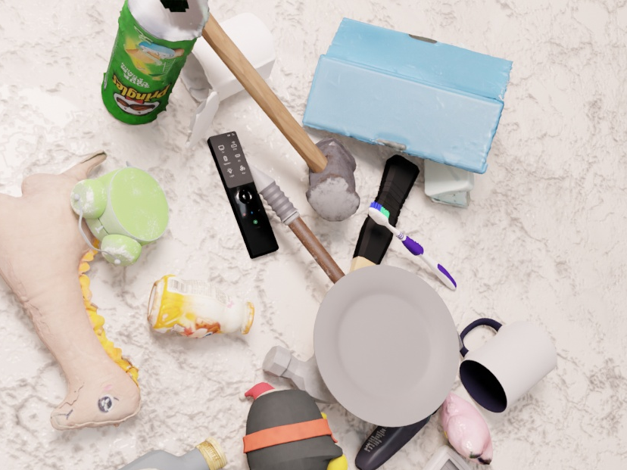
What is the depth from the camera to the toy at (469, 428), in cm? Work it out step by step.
Edge pixels: (448, 394), (487, 465)
Physical size across the view ≈ 9.8 cm
Apparent size = sqrt((487 - 448)^2 + (465 - 394)^2) = 81 px
Focal length ≈ 690 px
Depth = focal length * physical size / apparent size = 690 * 9.8 / 81 = 83.5 cm
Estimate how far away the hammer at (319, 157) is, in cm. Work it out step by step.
Edge pixels: (210, 14), (342, 221)
Physical size across the view ≈ 26.2 cm
Apparent size = sqrt((342 - 210)^2 + (221 - 14)^2) = 246 px
Depth = focal length * physical size / apparent size = 690 * 26.2 / 246 = 73.5 cm
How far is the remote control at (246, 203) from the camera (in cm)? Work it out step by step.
Edge pixels: (220, 133), (265, 254)
Physical size across the view ≈ 15.1 cm
Apparent size = sqrt((265 - 220)^2 + (254 - 133)^2) = 129 px
Depth = focal length * physical size / apparent size = 690 * 15.1 / 129 = 80.8 cm
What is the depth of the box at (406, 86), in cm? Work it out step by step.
Edge pixels: (315, 68), (499, 118)
Physical size across the view ≈ 23.3 cm
Apparent size = sqrt((499 - 315)^2 + (118 - 68)^2) = 191 px
Depth = focal length * physical size / apparent size = 690 * 23.3 / 191 = 84.2 cm
